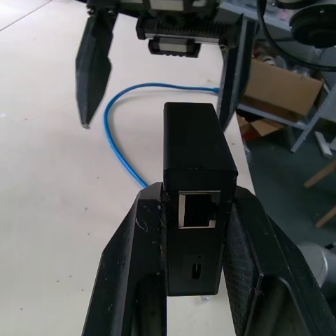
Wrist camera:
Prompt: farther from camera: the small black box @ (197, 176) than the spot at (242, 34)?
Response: Nope

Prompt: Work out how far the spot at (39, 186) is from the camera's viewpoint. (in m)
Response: ~0.237 m

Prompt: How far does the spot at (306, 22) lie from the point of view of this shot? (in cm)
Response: ~22.8 cm

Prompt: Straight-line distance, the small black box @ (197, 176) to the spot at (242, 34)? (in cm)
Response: ~10.9 cm

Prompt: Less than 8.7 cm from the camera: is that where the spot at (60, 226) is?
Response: Nope

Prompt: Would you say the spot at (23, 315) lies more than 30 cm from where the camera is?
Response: Nope

